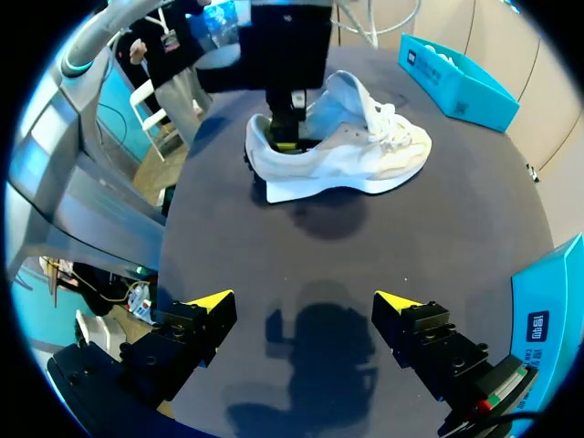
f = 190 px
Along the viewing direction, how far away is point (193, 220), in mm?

294 mm

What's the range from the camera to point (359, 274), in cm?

23.5 cm

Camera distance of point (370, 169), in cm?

23.3 cm

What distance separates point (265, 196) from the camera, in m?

0.293 m

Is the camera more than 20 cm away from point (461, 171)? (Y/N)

Y

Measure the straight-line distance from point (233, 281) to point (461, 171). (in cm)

45.0 cm

